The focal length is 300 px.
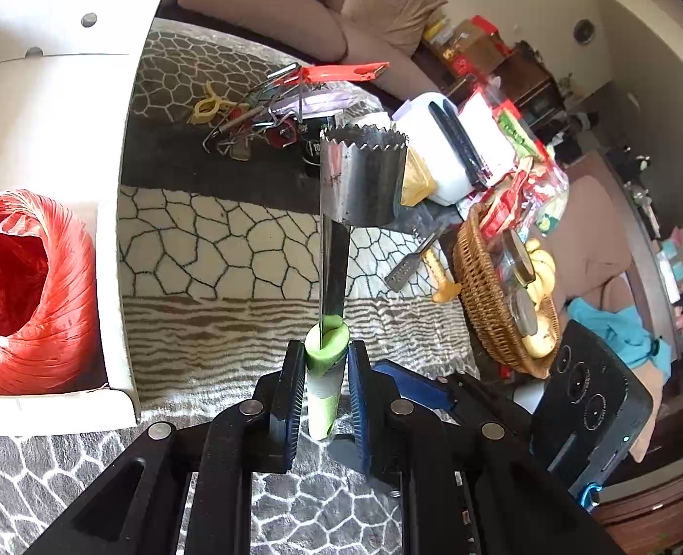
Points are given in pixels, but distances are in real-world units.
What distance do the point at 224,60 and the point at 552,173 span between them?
691 millimetres

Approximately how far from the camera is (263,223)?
265 mm

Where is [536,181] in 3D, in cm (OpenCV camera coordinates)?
(40.3, -19.3, 49.9)

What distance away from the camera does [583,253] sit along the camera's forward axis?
1.29m

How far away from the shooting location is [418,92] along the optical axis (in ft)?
3.75

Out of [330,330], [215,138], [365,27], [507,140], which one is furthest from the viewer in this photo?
[365,27]

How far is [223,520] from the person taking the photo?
0.04 metres

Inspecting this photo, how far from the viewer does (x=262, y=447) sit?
0.07 m

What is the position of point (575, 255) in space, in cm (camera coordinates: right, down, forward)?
(133.4, -12.0, 131.6)

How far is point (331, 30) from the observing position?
815 millimetres

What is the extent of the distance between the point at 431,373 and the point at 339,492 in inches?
6.95

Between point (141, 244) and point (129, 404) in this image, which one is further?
point (141, 244)

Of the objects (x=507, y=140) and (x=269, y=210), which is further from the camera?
(x=507, y=140)

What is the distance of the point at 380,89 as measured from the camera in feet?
3.54

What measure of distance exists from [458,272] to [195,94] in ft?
1.48

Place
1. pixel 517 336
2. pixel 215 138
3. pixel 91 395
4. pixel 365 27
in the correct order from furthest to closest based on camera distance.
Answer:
pixel 365 27 → pixel 517 336 → pixel 215 138 → pixel 91 395

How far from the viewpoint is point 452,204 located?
593mm

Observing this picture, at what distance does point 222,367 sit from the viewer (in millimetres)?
190

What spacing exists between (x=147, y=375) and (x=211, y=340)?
54mm

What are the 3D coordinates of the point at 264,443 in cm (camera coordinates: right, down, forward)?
(-2.0, 4.4, 6.8)

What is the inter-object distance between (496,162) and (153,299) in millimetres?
545

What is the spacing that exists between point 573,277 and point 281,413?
1.82m
